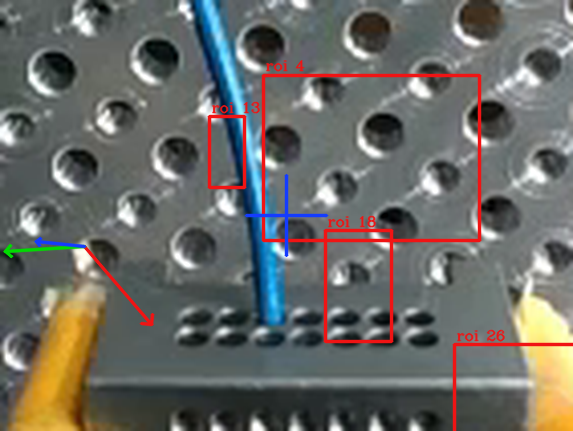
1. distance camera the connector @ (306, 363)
Depth: 0.105 m.
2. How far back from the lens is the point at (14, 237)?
Approximately 0.246 m.
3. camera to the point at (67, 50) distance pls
About 0.227 m from the camera.
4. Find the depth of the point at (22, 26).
Roughly 0.226 m.
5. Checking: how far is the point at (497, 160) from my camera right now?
About 0.232 m from the camera.
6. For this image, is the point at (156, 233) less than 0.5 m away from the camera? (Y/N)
Y.
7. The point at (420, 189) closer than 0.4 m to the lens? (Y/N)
Y.
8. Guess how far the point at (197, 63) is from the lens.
The depth is 0.227 m.
